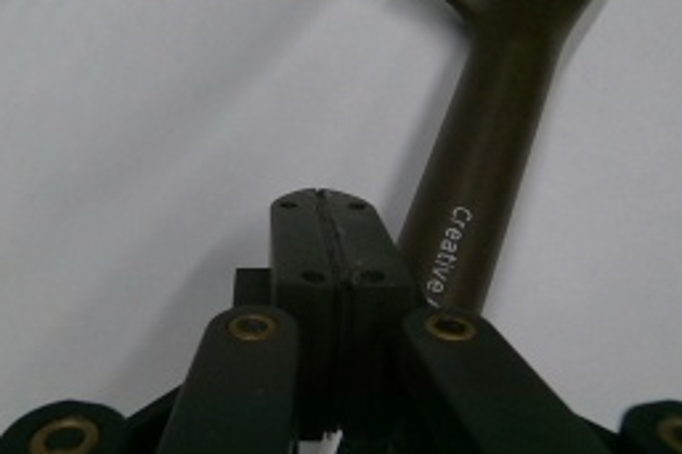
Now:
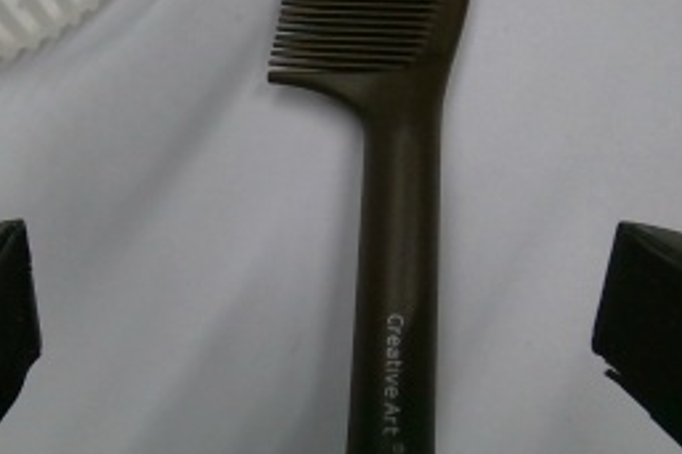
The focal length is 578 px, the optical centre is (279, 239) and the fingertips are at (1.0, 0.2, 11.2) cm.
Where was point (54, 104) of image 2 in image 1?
[117, 5]
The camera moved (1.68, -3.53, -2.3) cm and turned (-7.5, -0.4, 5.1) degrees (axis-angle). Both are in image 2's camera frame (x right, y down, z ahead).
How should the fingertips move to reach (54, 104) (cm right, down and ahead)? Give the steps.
In image 1: (117, 5)
Lens distortion: small
With the camera's turn undone = (117, 5) rotated by (7.5, 0.4, -5.1) degrees = (86, -71)
Shift in y = -71 - 104 = -175 px
Pixels from centre = -71 - 239 = -310 px
Depth = (focal length × move down - pixels from centre × move ahead) / shift = (578 × (-3.53) - (-310) × (-2.3)) / (-175) = (-2040.34 - 713) / (-175) = -2753.34 / (-175) = 15.7 cm
Right of the camera = (x - centre x) × depth / focal length = (54 - 279) × 15.7 / 578 = -6.1 cm
Down from the camera = (y - centre y) × depth / focal length = (104 - 239) × 15.7 / 578 = -3.7 cm
From the fingertips = (right, down, depth) - fingertips = (-6.1, -3.7, 15.7) - (1.0, 0.2, 11.2) = (-7.1, -3.9, 4.5) cm
Is that point where the fingertips would close? no
